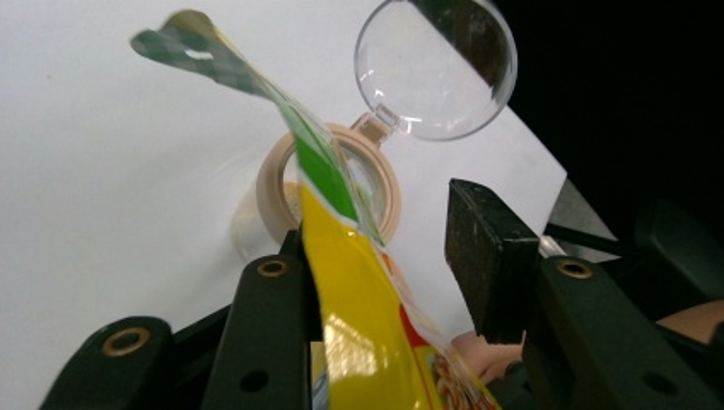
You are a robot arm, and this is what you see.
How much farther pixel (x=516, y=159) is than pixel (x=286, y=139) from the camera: 237 mm.
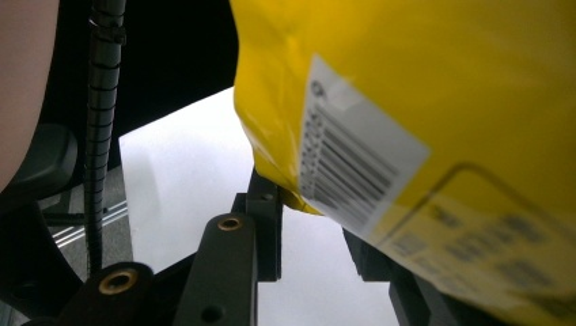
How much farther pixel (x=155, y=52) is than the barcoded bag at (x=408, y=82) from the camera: 659 mm.
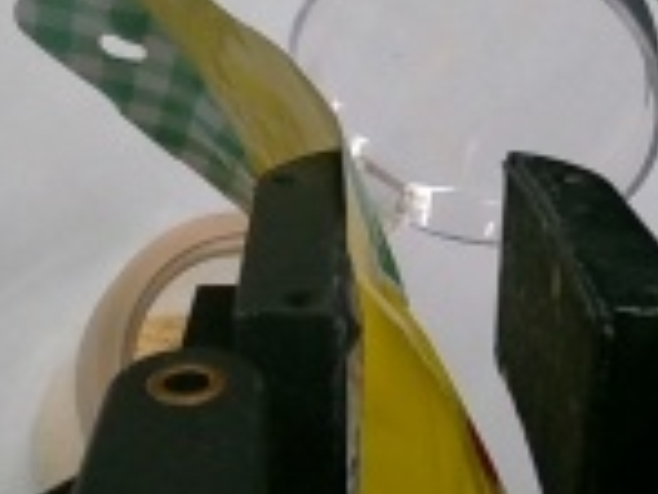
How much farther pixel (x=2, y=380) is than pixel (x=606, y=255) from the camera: 200 mm.
